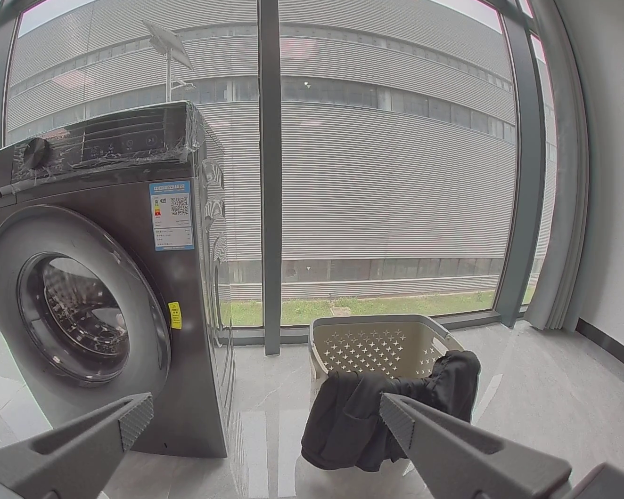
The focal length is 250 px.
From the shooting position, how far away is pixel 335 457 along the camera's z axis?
0.408 meters

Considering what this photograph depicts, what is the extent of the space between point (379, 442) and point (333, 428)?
0.106 meters

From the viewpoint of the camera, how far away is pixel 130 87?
0.745 metres

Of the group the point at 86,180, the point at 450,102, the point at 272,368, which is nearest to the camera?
the point at 86,180

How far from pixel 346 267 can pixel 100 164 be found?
3.335ft

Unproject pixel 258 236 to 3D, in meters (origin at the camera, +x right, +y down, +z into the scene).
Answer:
(-0.217, -0.056, 0.999)

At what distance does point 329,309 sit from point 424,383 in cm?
73.7

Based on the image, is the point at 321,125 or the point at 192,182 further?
the point at 321,125

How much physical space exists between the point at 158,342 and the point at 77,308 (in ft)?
0.927

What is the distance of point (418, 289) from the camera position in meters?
1.274

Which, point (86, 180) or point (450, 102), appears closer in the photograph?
point (86, 180)

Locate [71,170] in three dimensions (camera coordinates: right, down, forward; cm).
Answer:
(-37.2, -14.1, 26.6)

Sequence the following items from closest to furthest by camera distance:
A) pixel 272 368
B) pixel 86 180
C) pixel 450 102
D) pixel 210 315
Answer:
1. pixel 86 180
2. pixel 210 315
3. pixel 272 368
4. pixel 450 102

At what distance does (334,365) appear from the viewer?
702 millimetres

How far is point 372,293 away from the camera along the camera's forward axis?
1.215 metres

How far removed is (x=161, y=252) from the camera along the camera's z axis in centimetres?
34.1

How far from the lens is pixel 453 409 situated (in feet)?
1.417

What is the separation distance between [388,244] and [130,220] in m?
1.065

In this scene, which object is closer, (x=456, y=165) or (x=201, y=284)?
(x=201, y=284)

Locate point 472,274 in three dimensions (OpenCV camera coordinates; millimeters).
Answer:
(950, 128, 1344)

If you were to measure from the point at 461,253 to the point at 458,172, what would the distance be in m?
0.425

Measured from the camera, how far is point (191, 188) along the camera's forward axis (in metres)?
0.335

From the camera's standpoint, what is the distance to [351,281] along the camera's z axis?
1.173 m
